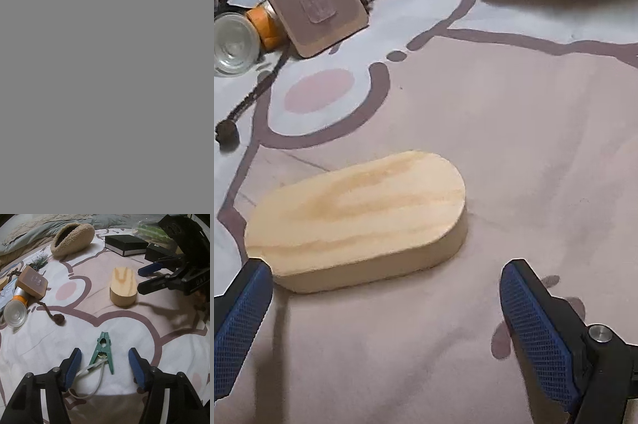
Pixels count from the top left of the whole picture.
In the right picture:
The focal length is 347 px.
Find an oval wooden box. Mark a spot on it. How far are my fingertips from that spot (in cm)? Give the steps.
Where the fingertips would meet: pixel (392, 271), depth ≈ 12.9 cm
Oval wooden box: pixel (358, 219), depth ≈ 12.9 cm
Ahead = object depth − fingertip depth = 12.9 − 12.9 = 0.0 cm
Right of the fingertips ≈ -1.3 cm
Down from the fingertips ≈ -2.1 cm
Straight-line distance = √(ahead² + right² + down²) = √(0.0² + (-1.3)² + (-2.1)²) = 2.5 cm
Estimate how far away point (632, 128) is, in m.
0.137
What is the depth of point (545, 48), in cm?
17.9
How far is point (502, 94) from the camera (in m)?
0.171
